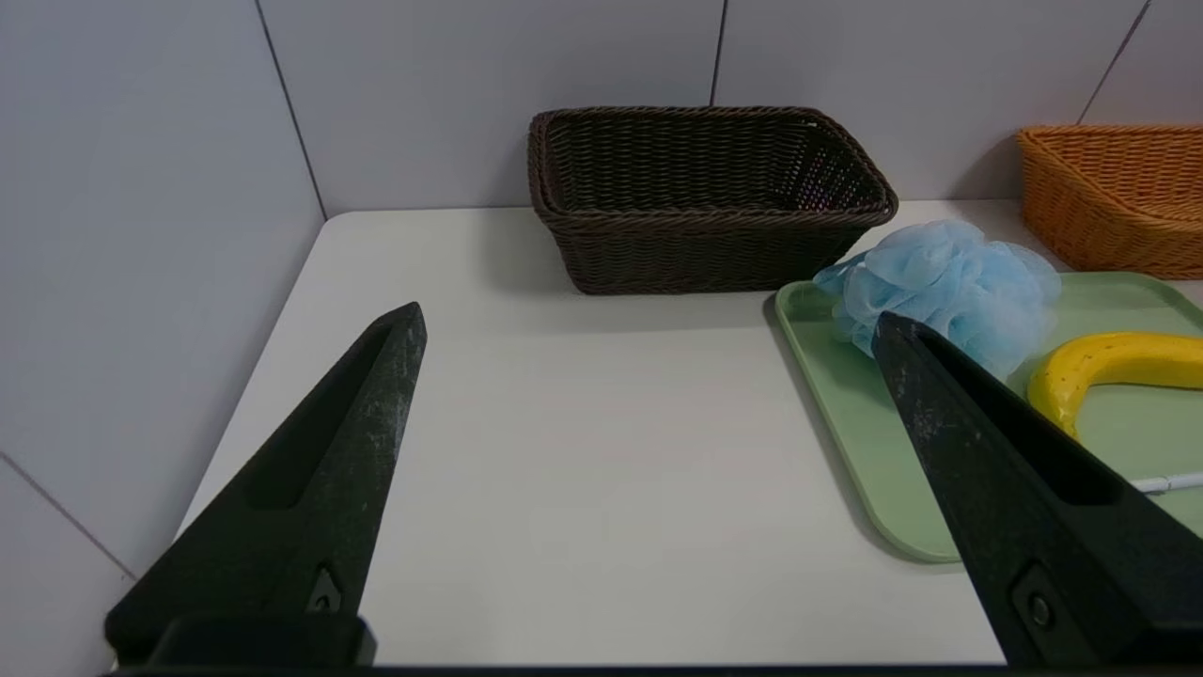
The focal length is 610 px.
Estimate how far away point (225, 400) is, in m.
0.451
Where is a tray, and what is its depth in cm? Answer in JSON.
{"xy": [1138, 419], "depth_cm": 44.2}
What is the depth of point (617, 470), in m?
0.405
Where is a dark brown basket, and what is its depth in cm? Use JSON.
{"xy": [691, 222], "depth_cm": 45.0}
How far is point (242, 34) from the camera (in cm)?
47.9
